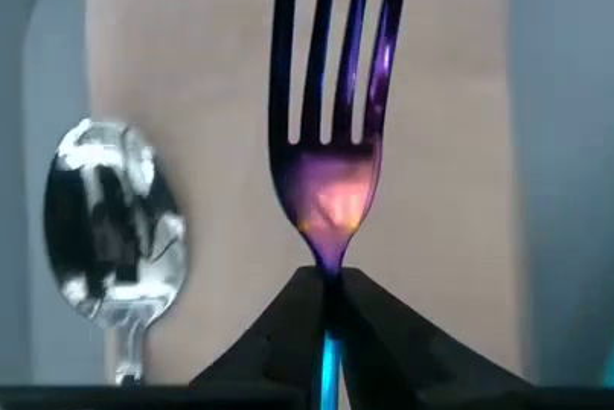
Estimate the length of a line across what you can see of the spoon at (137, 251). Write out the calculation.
Physical size ≈ 3.7 cm
Edges: (47, 251), (186, 251)
Apparent size = 186 - 47 = 139 px
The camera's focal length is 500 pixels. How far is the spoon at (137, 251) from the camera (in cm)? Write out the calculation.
Distance from the camera = focal length × physical size / apparent size = 500 × 3.7 / 139 = 13.3 cm
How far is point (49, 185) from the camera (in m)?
0.135
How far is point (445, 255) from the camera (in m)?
0.138
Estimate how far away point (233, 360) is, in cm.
6.7
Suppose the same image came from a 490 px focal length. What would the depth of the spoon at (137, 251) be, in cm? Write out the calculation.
Distance from the camera = focal length × physical size / apparent size = 490 × 3.7 / 139 = 13.0 cm
